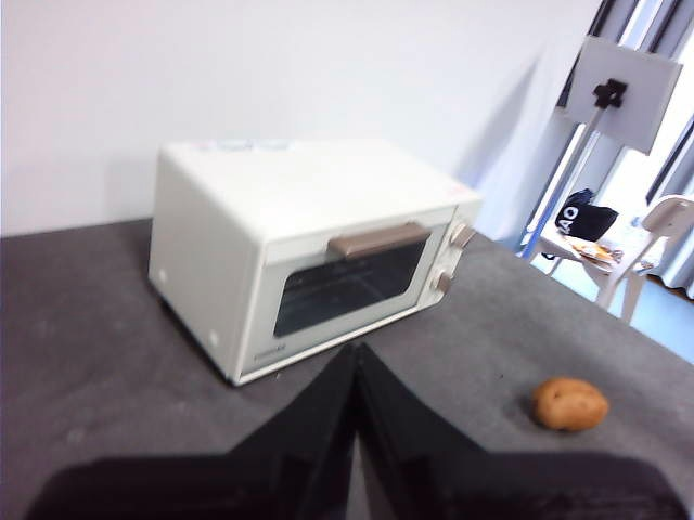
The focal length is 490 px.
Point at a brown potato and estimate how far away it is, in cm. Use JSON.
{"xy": [567, 403], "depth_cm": 59.2}
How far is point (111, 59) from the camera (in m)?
0.635
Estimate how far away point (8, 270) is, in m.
0.614
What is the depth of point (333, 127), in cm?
95.9
